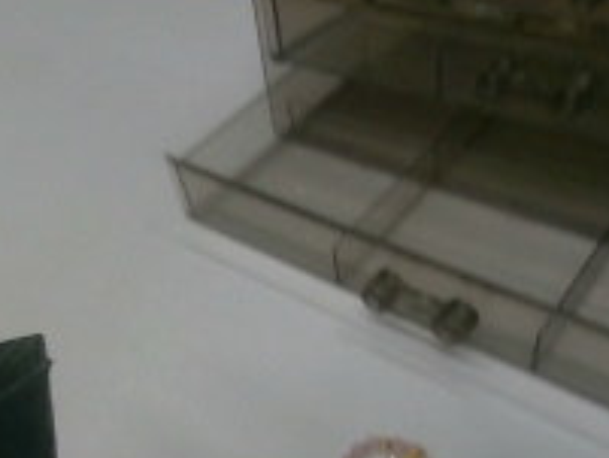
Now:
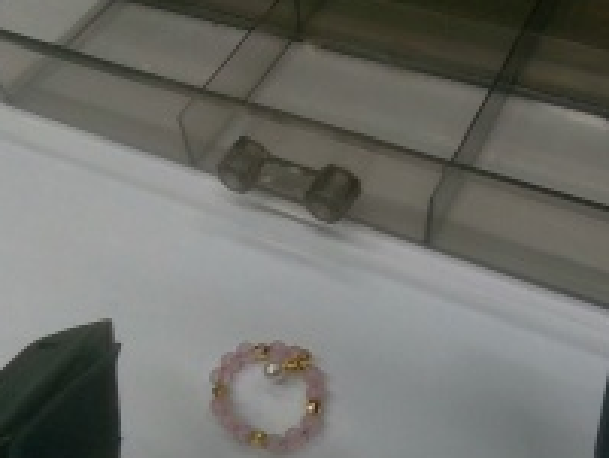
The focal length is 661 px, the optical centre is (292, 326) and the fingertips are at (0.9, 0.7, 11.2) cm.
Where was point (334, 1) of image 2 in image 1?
[467, 158]
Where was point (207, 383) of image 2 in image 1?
out of view
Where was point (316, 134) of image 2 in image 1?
[444, 275]
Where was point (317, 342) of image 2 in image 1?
[432, 443]
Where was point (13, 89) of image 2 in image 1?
[200, 208]
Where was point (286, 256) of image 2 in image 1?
[411, 369]
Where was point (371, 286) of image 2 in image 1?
[482, 402]
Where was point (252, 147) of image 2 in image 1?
[391, 279]
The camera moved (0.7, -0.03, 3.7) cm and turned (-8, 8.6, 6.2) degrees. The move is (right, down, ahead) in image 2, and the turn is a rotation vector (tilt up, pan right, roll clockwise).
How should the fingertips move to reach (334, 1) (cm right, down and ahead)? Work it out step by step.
Same point in image 1: (467, 158)
Lens distortion: small
Without the rotation = (467, 158) rotated by (8, -8.6, -6.2) degrees = (346, 48)
Parallax in y = 48 - 1 = 47 px
Pixels from centre = 48 - 326 = -278 px
Depth = (focal length * move down - pixels from centre * move ahead) / parallax = (661 * (-0.03) - (-278) * 3.7) / 47 = (-19.83 - (-1028.6)) / 47 = 1008.77 / 47 = 21.5 cm
Right of the camera = (x - centre x) * depth / focal length = (334 - 292) * 21.5 / 661 = 1.4 cm
Down from the camera = (y - centre y) * depth / focal length = (1 - 326) * 21.5 / 661 = -10.6 cm
Offset = (right, down, depth) - fingertips = (1.4, -10.6, 21.5) - (0.9, 0.7, 11.2) = (0.5, -11.3, 10.3) cm
If I closed now, would that point be between the fingertips? no
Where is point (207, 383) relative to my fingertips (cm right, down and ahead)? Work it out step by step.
Same point in image 1: out of view, so can't triangulate
Depth ≈ 15.1 cm
Right of the camera = (x - centre x) * depth / focal length = (207 - 292) * 15.1 / 661 = -1.9 cm
Down from the camera = (y - centre y) * depth / focal length = (383 - 326) * 15.1 / 661 = 1.3 cm
Offset = (right, down, depth) - fingertips = (-1.9, 1.3, 15.1) - (0.9, 0.7, 11.2) = (-2.8, 0.6, 3.9) cm
If I closed now, would that point be between the fingertips? no
